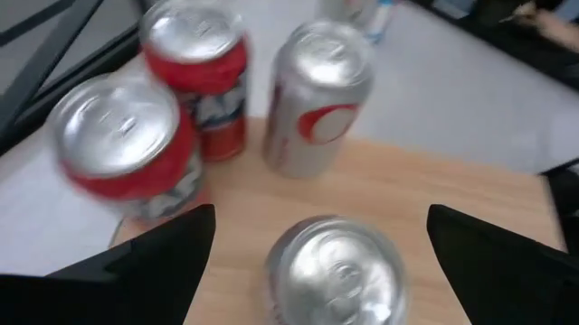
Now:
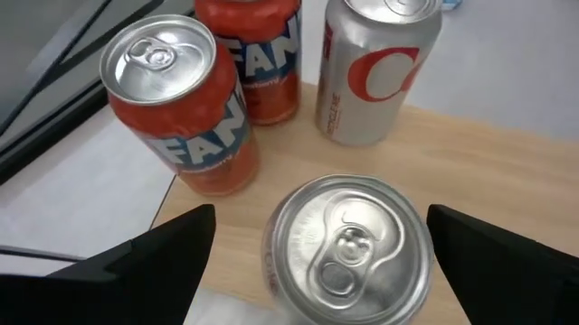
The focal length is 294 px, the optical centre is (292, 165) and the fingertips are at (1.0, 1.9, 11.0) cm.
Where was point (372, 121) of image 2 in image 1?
[317, 158]
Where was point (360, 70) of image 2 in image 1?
[308, 121]
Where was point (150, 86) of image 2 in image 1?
[110, 150]
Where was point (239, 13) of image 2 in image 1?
[196, 72]
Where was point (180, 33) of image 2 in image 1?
[138, 93]
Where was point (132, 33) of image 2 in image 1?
[84, 92]
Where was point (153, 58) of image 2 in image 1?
[111, 121]
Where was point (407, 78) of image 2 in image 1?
[347, 126]
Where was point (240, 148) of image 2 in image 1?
[197, 194]
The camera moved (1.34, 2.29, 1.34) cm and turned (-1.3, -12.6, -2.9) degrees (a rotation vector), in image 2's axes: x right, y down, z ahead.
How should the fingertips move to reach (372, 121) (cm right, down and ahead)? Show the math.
Match in image 1: (317, 158)
Lens distortion: small
With the camera's turn undone = (317, 158) rotated by (1.3, 12.6, 2.9) degrees = (385, 154)
Shift in y = 154 - 121 = 33 px
Pixels from centre = 154 - 165 = -11 px
Depth = (focal length * move down - pixels from centre * move ahead) / shift = (294 * 2.29 - (-11) * 1.34) / 33 = (673.26 - (-14.74)) / 33 = 688 / 33 = 20.8 cm
Right of the camera = (x - centre x) * depth / focal length = (372 - 292) * 20.8 / 294 = 5.7 cm
Down from the camera = (y - centre y) * depth / focal length = (121 - 165) * 20.8 / 294 = -3.1 cm
From the fingertips = (right, down, depth) - fingertips = (5.7, -3.1, 20.8) - (1.0, 1.9, 11.0) = (4.7, -5.0, 9.8) cm
Would closing now pinch that exact spot? no
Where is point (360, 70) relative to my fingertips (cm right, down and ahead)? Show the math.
Match in image 1: (308, 121)
Lens distortion: small
With the camera's turn undone = (308, 121) rotated by (1.3, 12.6, 2.9) degrees = (377, 115)
Shift in y = 115 - 70 = 45 px
Pixels from centre = 115 - 165 = -50 px
Depth = (focal length * move down - pixels from centre * move ahead) / shift = (294 * 2.29 - (-50) * 1.34) / 45 = (673.26 - (-67)) / 45 = 740.26 / 45 = 16.5 cm
Right of the camera = (x - centre x) * depth / focal length = (360 - 292) * 16.5 / 294 = 3.8 cm
Down from the camera = (y - centre y) * depth / focal length = (70 - 165) * 16.5 / 294 = -5.3 cm
From the fingertips = (right, down, depth) - fingertips = (3.8, -5.3, 16.5) - (1.0, 1.9, 11.0) = (2.8, -7.2, 5.5) cm
Would closing now pinch that exact spot? no
